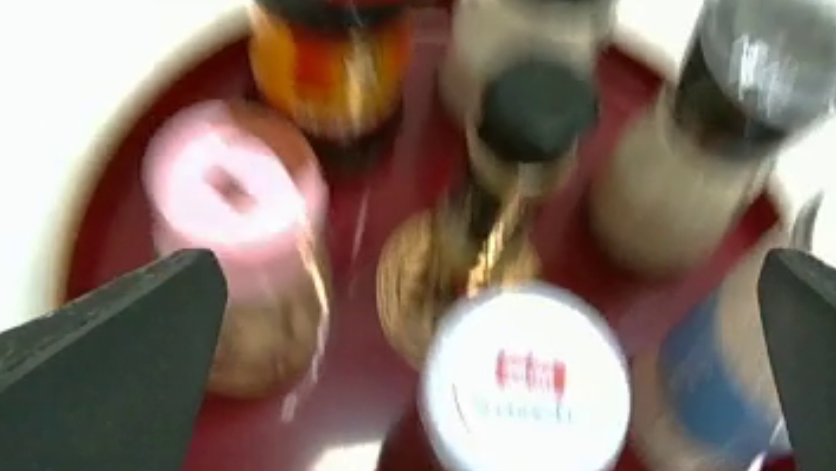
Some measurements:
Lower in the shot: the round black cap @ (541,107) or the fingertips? The fingertips.
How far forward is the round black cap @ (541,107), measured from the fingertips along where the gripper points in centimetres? Approx. 12.5 cm.
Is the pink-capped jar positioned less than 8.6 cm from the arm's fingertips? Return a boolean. False
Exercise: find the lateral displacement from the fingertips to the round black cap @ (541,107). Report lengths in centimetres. Right 1.3 cm.
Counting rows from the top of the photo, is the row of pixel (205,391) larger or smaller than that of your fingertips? Larger.
